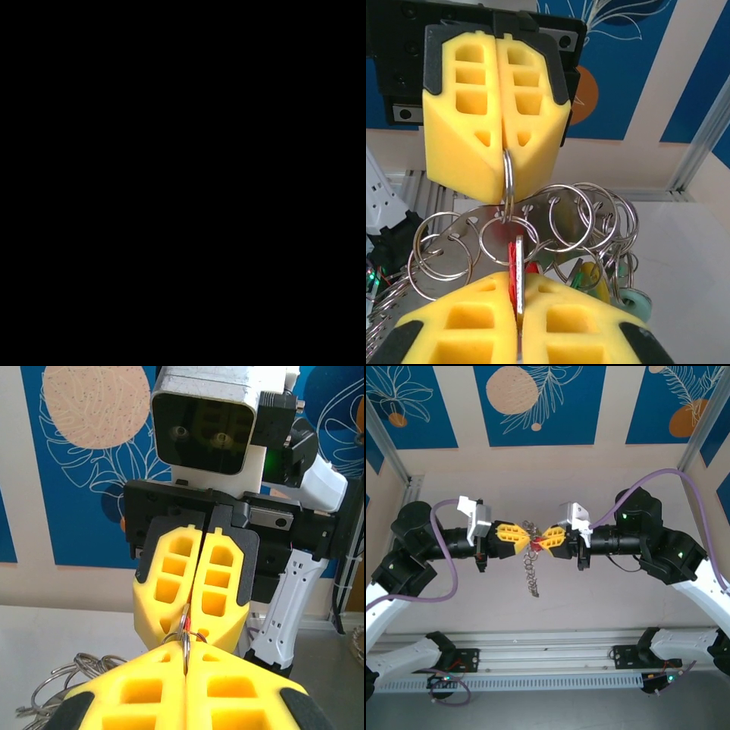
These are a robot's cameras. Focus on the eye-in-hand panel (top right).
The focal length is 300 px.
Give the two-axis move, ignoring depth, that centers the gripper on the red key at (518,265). 0.1 cm to the left / 2.0 cm up.
